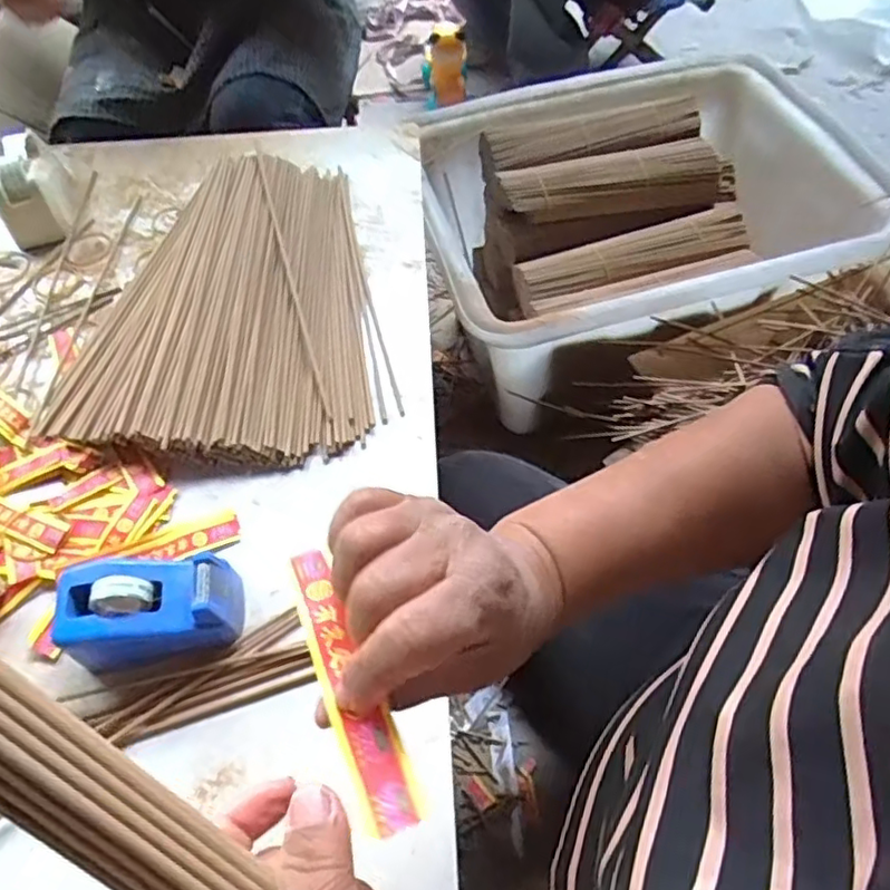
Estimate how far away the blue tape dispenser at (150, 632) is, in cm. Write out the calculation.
Opposite edges: (50, 630), (245, 602)
Real span: about 12.4 cm
Span in pixels = sqrt((245 - 50)^2 + (630 - 602)^2) = 197 px
Focal length: about 680 px
Distance from the camera = focal length * real span / span in pixels = 680 * 12.4 / 197 = 42.8 cm
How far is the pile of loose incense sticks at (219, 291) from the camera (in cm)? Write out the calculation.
Opposite edges: (44, 412), (404, 412)
Real span: about 31.0 cm
Span in pixels = 404 - 44 = 360 px
Distance from the camera = focal length * real span / span in pixels = 680 * 31.0 / 360 = 58.6 cm
